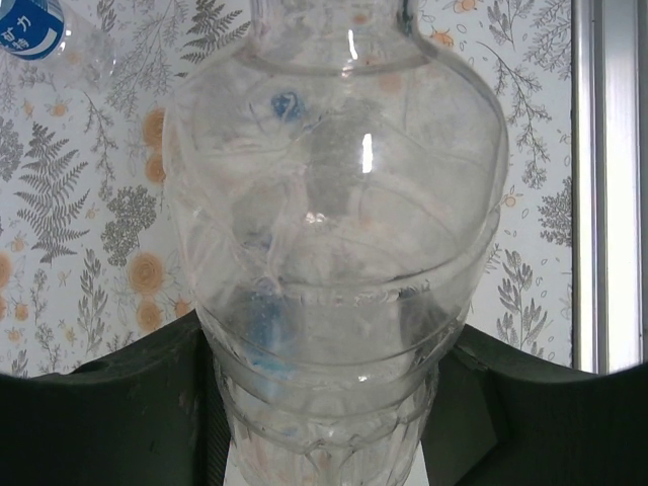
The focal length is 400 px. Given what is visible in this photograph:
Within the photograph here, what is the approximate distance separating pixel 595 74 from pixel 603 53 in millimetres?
17

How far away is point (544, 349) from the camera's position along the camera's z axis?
0.305m

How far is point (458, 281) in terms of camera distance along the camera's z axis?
317mm

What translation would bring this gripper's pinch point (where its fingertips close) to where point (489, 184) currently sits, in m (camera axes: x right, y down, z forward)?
(0.134, -0.066, 0.167)

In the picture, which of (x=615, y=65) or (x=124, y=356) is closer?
(x=124, y=356)

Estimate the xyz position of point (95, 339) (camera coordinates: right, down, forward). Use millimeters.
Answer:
(-231, 99, 405)

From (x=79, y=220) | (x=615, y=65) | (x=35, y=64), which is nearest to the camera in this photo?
(x=615, y=65)

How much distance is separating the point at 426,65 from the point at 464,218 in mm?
134

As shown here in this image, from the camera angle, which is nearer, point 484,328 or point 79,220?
point 484,328

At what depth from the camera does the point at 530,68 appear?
31.7 centimetres

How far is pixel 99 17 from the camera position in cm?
42.4

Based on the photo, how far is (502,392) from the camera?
0.062m

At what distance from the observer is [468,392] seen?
80mm

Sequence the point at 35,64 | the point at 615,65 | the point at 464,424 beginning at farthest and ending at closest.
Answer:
the point at 35,64, the point at 615,65, the point at 464,424

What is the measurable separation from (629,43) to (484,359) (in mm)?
349

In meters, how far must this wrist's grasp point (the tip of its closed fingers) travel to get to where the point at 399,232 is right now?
0.186

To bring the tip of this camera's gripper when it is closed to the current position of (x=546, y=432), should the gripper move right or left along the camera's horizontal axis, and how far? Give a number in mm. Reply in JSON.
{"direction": "right", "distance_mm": 29}

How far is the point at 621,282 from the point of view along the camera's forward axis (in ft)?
0.968

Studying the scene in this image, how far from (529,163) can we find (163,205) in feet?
1.091

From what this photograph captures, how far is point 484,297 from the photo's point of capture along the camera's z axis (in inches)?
12.48

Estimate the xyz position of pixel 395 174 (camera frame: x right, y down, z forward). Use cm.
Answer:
(6.1, -5.6, 32.2)

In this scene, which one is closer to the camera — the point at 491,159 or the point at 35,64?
the point at 491,159

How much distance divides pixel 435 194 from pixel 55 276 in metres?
0.398

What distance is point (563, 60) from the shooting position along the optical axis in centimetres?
31.1

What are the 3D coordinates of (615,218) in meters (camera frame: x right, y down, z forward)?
(0.224, -0.020, 0.298)

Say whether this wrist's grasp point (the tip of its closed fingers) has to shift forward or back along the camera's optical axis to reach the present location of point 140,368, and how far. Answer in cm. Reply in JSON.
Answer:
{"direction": "back", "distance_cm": 7.5}

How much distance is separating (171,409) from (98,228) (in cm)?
39.0
